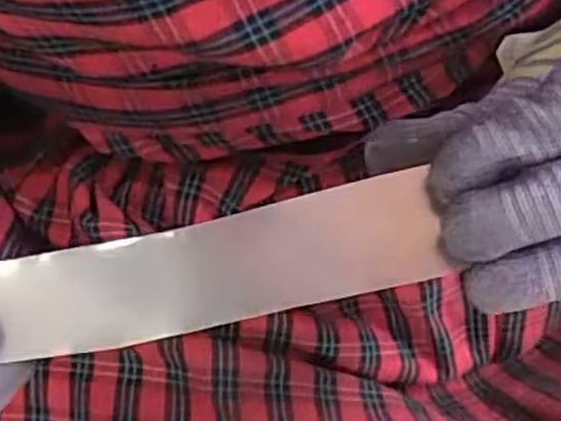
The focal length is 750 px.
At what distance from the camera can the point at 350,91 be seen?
281 millimetres

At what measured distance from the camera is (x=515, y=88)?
8.68 inches

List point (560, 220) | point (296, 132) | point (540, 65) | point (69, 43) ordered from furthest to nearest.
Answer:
1. point (296, 132)
2. point (69, 43)
3. point (540, 65)
4. point (560, 220)

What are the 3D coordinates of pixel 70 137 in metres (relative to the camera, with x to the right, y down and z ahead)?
(-0.098, -0.034, 0.355)

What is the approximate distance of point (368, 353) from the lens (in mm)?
318

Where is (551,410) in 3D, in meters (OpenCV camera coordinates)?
(0.121, 0.089, 0.329)

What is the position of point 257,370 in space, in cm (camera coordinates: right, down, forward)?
(-0.9, 6.3, 29.7)

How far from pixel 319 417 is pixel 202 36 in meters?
0.155

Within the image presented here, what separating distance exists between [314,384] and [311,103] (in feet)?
0.371

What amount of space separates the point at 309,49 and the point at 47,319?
0.114 metres

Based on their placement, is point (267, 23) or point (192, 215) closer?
point (267, 23)

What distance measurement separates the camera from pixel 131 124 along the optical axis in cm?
29.4

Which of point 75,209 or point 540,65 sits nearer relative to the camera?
point 540,65

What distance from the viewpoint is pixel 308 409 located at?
0.296m

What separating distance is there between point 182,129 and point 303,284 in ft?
0.351

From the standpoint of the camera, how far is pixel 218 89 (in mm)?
270

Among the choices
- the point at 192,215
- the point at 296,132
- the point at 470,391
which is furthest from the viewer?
the point at 470,391

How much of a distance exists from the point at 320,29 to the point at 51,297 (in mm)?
114

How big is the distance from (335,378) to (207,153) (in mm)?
106

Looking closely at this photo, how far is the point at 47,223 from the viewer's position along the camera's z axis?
0.333m

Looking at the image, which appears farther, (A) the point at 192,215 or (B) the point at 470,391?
(B) the point at 470,391

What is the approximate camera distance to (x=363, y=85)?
28.1 centimetres

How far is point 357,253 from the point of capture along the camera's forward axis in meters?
0.209
